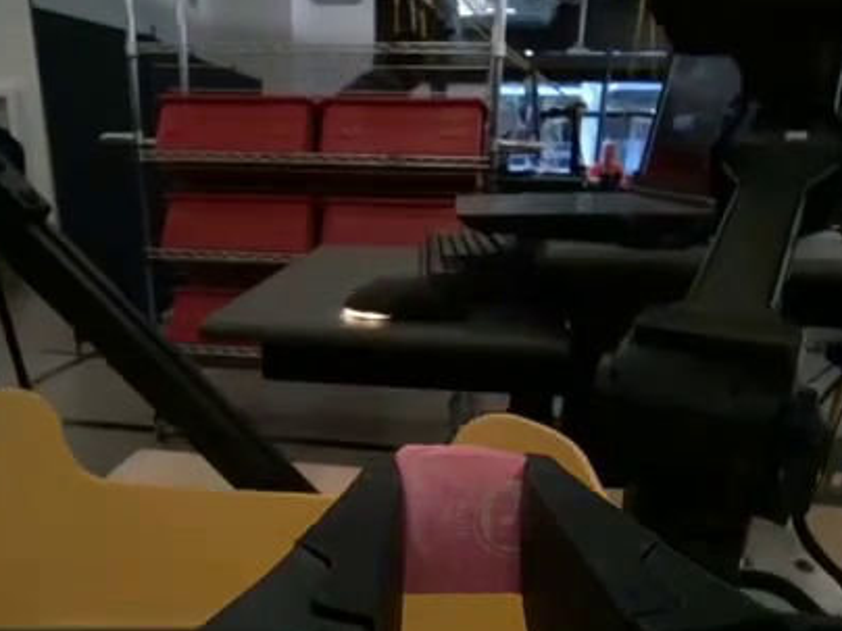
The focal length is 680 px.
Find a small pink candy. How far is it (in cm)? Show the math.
Pixel: (459, 480)
Opposite edges: (460, 446), (460, 592)
Size in the image = 592 − 446 = 146 px
True size ≈ 2.2 cm
Distance = focal length × true size ÷ size in the image = 680 × 2.2 ÷ 146 = 10.2 cm
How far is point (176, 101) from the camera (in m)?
2.104
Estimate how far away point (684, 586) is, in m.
0.064
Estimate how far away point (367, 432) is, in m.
2.343
